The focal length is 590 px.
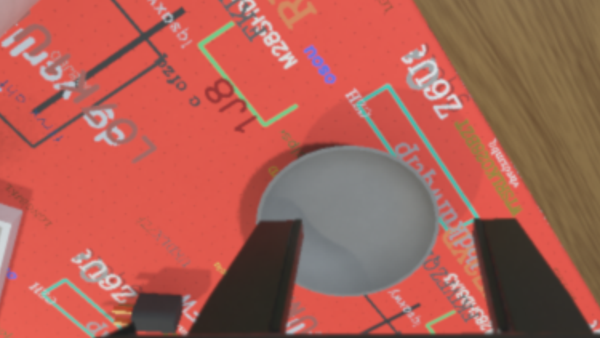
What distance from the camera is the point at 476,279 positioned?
514 mm

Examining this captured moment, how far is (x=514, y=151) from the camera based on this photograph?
140.7 centimetres

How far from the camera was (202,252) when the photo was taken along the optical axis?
1.685 ft

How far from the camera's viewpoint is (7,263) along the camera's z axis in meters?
0.524

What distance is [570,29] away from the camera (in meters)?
1.243

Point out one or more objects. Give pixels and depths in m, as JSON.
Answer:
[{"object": "plug", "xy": [152, 313], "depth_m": 0.515}, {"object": "bowl", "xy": [354, 218], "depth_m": 0.483}]

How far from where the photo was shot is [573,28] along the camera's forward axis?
1.241m

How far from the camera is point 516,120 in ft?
4.479

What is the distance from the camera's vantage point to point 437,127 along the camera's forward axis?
17.38 inches
